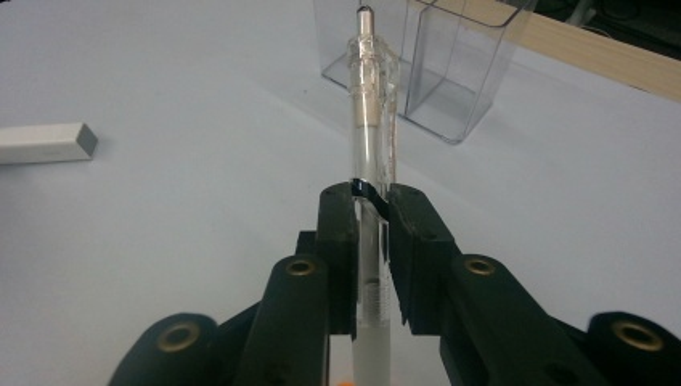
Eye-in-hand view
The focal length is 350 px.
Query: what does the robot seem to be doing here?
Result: it seems to be picking up or placing a clear pen, maybe into the clear holder.
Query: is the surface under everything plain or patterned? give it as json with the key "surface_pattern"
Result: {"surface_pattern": "plain"}
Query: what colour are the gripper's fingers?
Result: black
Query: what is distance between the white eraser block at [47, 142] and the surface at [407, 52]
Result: They're about 239 millimetres apart.
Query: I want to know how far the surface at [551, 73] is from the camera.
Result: Close to 280 millimetres.
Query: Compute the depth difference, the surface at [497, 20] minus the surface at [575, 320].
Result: The gap is 44 millimetres.
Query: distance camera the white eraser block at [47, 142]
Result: About 227 millimetres.
